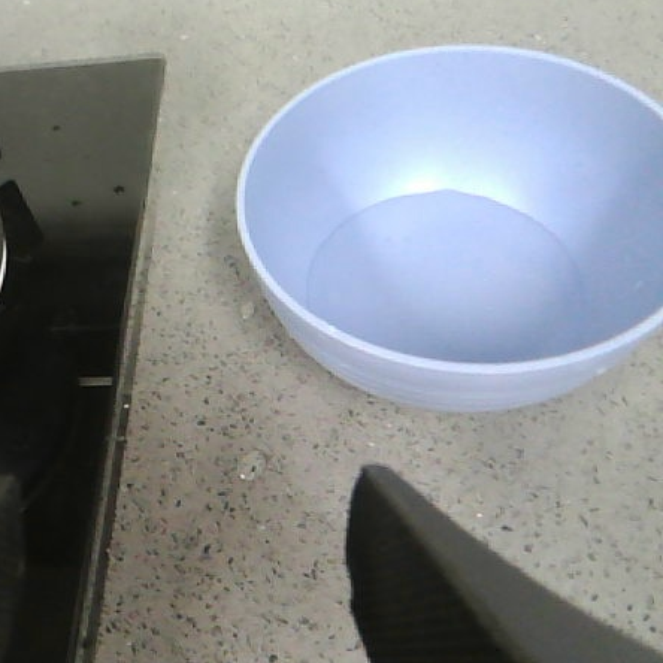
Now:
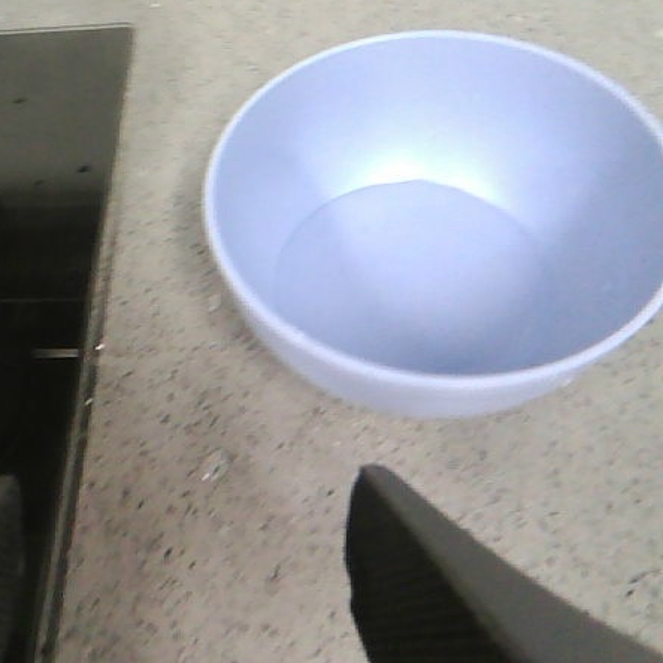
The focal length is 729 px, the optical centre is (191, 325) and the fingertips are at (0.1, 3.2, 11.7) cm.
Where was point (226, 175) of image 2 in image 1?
[254, 185]
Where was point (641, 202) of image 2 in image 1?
out of view
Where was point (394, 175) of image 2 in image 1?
[422, 186]
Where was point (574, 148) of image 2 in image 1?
[597, 154]
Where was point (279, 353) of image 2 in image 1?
[313, 349]
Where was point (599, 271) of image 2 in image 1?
[629, 270]
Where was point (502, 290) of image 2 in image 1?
[532, 291]
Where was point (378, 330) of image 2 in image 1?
[410, 328]
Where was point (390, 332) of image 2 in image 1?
[422, 329]
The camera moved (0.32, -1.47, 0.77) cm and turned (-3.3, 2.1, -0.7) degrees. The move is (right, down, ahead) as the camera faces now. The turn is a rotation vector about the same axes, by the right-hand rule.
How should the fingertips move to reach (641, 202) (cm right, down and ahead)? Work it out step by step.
Same point in image 1: out of view, so can't triangulate
Depth by eye ≈ 23.5 cm
Right of the camera ≈ 14.3 cm
Down from the camera ≈ -3.9 cm
From the fingertips = (right, down, depth) − fingertips = (14.3, -3.9, 23.5) − (0.1, 3.2, 11.7) = (14.2, -7.1, 11.8) cm
Between the fingers? no
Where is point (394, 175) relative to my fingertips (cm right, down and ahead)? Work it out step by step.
Same point in image 1: (422, 186)
Lens distortion: small
Corrected for the turn = (422, 186) rotated by (3.3, -2.1, 0.7) degrees = (398, 146)
Disparity in y = 146 − 175 = -29 px
Pixels from centre = 146 − 325 = -179 px
Depth = (focal length × move down − pixels from centre × move ahead) ÷ disparity = (729 × (-1.47) − (-179) × 0.77) ÷ (-29) = (-1071.63 − (-137.83)) ÷ (-29) = -933.8 ÷ (-29) = 32.2 cm
Right of the camera = (x − centre x) × depth ÷ focal length = (394 − 191) × 32.2 ÷ 729 = 9.0 cm
Down from the camera = (y − centre y) × depth ÷ focal length = (175 − 325) × 32.2 ÷ 729 = -6.6 cm
From the fingertips = (right, down, depth) − fingertips = (9.0, -6.6, 32.2) − (0.1, 3.2, 11.7) = (8.9, -9.8, 20.5) cm
Between the fingers? no
